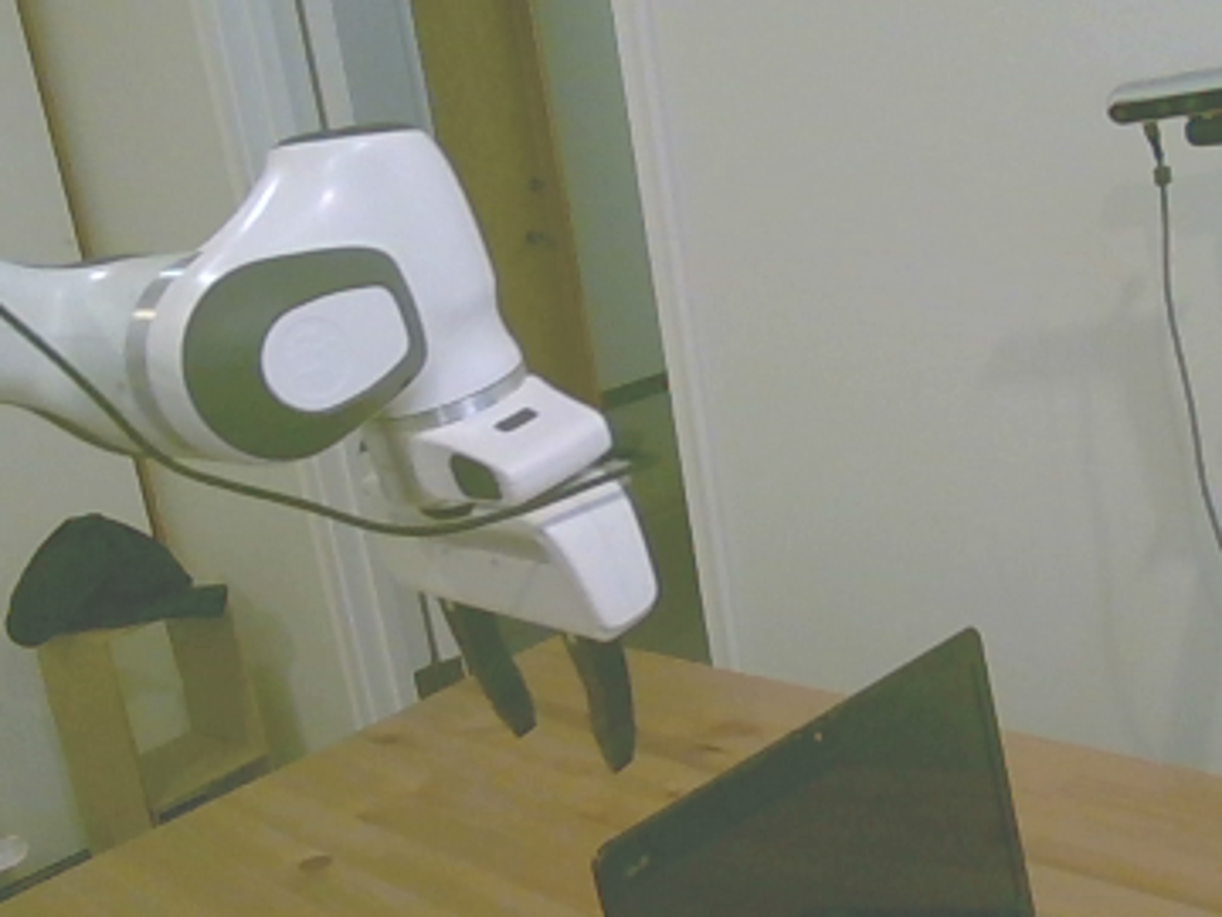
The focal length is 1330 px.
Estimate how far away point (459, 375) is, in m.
0.629
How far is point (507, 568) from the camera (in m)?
0.676
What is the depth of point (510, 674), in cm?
76.3
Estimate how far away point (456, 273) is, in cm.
61.8
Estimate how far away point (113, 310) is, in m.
0.580
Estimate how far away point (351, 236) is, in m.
0.581
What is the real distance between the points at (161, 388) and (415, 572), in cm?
21.7
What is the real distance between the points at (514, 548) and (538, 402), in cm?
7.5
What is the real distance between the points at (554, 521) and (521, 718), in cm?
20.1
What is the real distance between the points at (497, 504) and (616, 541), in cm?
6.0
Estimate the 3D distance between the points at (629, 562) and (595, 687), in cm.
8.7
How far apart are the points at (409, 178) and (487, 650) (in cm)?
27.5
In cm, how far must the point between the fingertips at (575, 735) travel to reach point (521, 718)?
4.1
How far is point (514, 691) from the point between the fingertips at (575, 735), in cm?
4.7
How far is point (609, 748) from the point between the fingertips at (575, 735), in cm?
5.0
